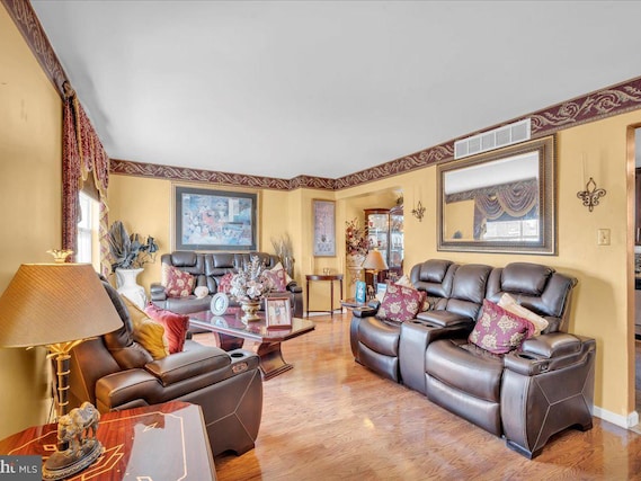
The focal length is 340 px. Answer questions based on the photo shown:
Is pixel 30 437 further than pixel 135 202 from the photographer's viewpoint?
No

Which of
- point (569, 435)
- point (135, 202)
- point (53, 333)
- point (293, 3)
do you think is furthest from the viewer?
point (135, 202)

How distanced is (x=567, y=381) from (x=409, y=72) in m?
2.39

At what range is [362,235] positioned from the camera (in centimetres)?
700

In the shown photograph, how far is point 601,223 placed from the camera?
266 centimetres

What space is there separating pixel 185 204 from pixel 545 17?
512cm

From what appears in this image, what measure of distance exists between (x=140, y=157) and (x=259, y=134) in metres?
2.26

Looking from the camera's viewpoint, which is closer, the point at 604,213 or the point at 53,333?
the point at 53,333

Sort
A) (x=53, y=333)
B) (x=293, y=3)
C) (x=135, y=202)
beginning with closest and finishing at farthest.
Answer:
(x=53, y=333) → (x=293, y=3) → (x=135, y=202)

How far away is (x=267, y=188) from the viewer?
627 centimetres

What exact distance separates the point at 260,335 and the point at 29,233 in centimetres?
176

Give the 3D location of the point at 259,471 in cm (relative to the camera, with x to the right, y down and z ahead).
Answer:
(-35, 134, 197)

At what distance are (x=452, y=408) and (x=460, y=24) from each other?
259cm

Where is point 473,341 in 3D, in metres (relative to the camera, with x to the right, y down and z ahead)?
(1.27, 0.84, 2.79)

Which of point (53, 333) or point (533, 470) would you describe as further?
point (533, 470)

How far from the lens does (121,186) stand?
5154mm

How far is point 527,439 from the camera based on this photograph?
81.8 inches

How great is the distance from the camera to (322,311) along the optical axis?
246 inches

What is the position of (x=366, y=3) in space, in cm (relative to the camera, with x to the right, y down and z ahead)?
(24, -120, 172)

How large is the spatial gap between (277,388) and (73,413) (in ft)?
7.26

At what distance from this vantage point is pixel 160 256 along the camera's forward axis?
541 centimetres

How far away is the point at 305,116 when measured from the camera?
10.7ft

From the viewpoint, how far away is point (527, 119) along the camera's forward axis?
3.17 metres
